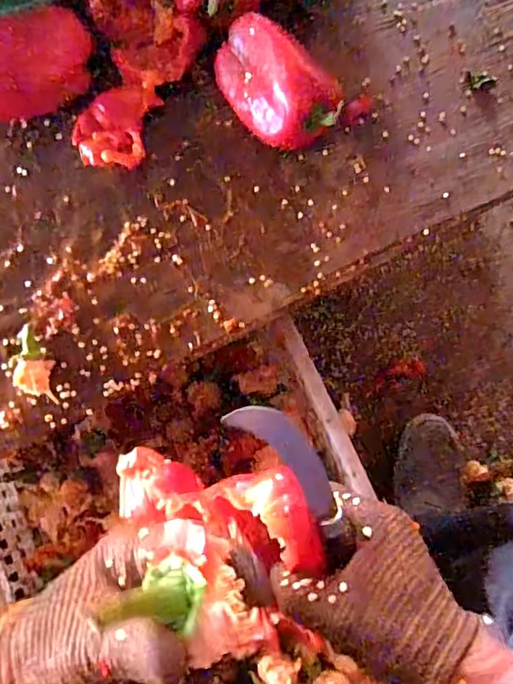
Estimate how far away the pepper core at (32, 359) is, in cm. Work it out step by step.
Opposite edges: (28, 323), (35, 397)
Physical size ≈ 6.1 cm
Size in pixels = sqrt((35 - 28)^2 + (397 - 323)^2) = 74 px
Focal length ≈ 540 px
Distance from the camera = focal length * physical size / size in pixels = 540 * 6.1 / 74 = 44.5 cm
